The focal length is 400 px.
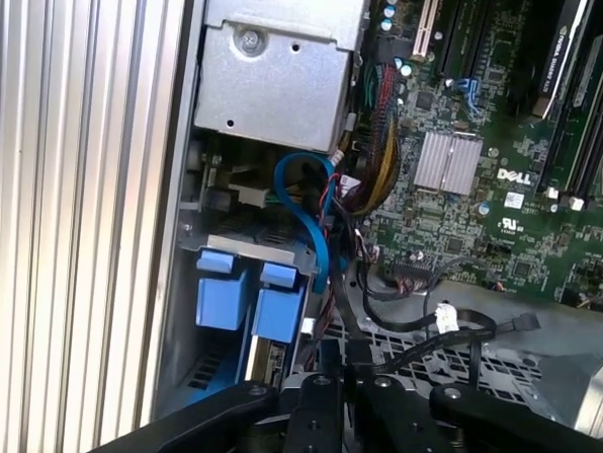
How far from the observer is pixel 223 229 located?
21.4cm

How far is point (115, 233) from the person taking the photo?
0.37m

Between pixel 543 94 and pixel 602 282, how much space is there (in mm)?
175

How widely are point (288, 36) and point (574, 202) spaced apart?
245 millimetres

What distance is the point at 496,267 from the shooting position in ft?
1.05

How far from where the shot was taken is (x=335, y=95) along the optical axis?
172 millimetres

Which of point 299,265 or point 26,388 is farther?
point 26,388

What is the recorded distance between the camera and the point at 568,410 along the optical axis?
0.26 m

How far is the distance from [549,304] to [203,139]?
0.31 meters

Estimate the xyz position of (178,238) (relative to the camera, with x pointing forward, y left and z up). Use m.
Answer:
(0.198, 0.061, -0.006)

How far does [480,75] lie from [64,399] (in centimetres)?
49.0

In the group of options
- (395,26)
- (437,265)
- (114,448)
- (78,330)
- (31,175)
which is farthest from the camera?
(78,330)

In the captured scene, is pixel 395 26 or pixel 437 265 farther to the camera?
pixel 437 265

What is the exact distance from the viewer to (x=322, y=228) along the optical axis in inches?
9.58

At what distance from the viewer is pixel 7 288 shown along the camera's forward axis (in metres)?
0.39

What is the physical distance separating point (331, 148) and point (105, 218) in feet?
0.89

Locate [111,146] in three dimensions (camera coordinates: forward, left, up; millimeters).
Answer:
(358, 169, 71)

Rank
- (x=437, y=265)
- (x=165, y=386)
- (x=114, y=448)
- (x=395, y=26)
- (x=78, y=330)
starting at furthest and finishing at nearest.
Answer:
1. (x=78, y=330)
2. (x=437, y=265)
3. (x=395, y=26)
4. (x=165, y=386)
5. (x=114, y=448)

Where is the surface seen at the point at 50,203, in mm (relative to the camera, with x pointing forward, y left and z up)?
(372, 234, 22)

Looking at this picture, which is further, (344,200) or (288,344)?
(344,200)

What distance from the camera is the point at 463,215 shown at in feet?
1.03

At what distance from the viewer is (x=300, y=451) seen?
3.10 inches
